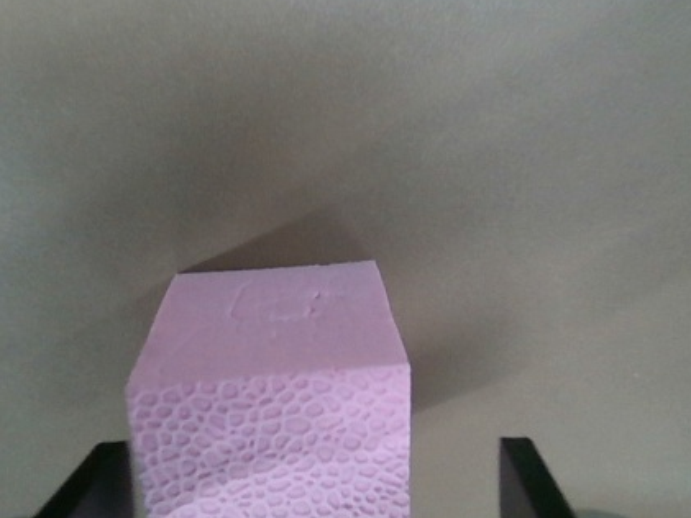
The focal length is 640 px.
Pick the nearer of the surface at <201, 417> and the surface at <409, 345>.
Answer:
The surface at <201, 417>.
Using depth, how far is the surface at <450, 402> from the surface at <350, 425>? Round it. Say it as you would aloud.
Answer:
Three inches.
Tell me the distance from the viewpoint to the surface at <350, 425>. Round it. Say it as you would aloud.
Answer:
Five inches.
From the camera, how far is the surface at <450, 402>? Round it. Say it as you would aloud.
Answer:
Eight inches.
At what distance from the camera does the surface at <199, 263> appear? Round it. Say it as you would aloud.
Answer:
Seven inches.
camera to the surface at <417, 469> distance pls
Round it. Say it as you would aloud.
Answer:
Nine inches.
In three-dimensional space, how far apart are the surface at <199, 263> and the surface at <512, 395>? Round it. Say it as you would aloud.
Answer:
Four inches.
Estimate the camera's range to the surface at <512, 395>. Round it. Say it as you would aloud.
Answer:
Eight inches.
